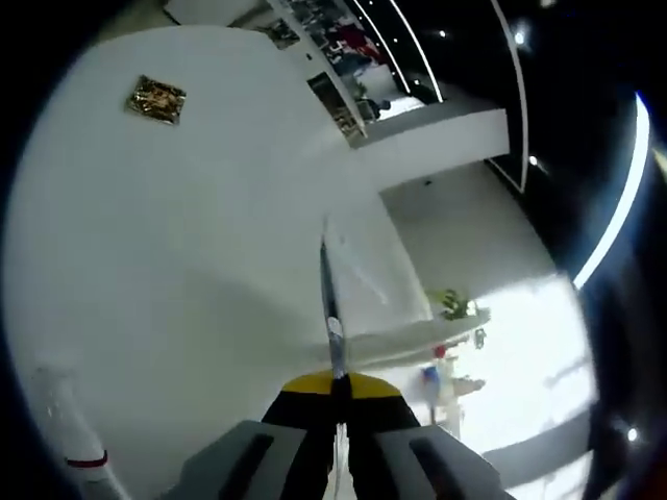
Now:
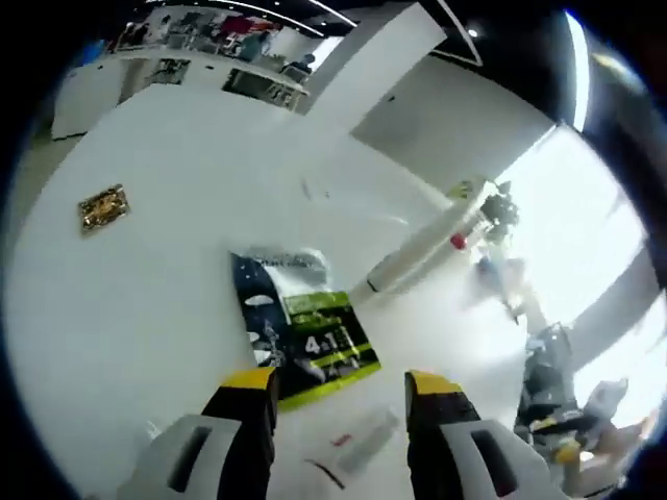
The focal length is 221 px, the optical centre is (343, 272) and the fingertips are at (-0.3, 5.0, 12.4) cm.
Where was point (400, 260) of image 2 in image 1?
[387, 346]
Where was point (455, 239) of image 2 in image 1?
[439, 348]
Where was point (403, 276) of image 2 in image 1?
[379, 359]
